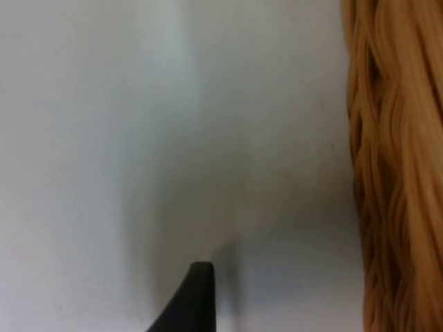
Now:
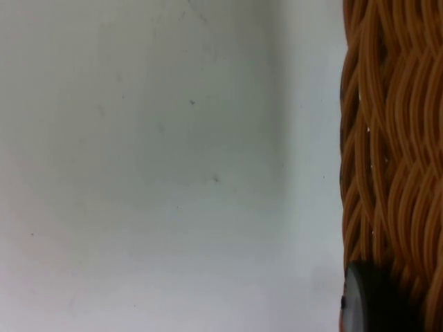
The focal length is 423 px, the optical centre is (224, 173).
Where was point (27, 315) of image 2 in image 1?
out of view
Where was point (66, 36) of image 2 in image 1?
[207, 19]
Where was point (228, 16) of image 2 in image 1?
out of view
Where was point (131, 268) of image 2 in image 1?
out of view
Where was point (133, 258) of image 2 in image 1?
out of view
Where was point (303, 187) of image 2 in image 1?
out of view
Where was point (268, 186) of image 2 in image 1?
out of view
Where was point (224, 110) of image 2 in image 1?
out of view
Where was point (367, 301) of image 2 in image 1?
on the gripper
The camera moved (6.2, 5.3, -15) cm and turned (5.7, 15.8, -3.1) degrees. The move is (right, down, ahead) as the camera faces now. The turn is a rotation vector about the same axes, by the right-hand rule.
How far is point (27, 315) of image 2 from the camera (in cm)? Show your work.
Same point in image 1: out of view, so can't triangulate
Depth by eye: about 25.7 cm
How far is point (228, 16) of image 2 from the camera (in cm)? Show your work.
Same point in image 1: out of view, so can't triangulate
Depth by eye: about 31.6 cm
